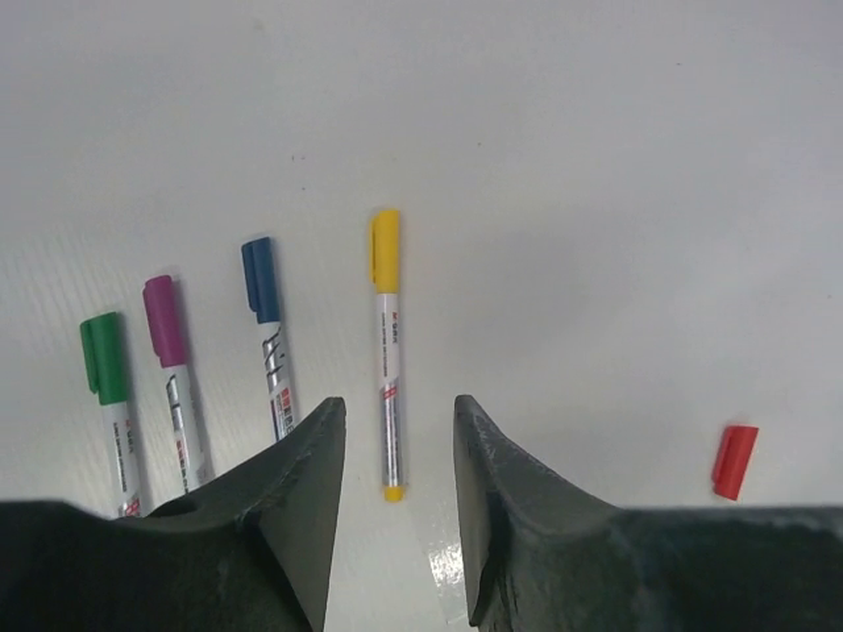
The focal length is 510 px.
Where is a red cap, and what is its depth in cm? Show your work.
Location: (739, 437)
Opposite edges: (721, 496), (742, 425)
Apparent size = √((742 − 721)² + (496 − 425)²) = 74 px
True size ≈ 4.0 cm
Depth = focal length × true size / apparent size = 510 × 4.0 / 74 = 27.6 cm
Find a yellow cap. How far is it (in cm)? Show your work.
Location: (385, 229)
Opposite edges: (385, 211), (385, 292)
Apparent size = 292 − 211 = 81 px
True size ≈ 4.0 cm
Depth = focal length × true size / apparent size = 510 × 4.0 / 81 = 25.2 cm
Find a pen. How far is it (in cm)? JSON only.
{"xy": [100, 332], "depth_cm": 22.6}
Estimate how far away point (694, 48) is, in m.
0.300
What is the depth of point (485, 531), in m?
0.081
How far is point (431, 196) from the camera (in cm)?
26.6
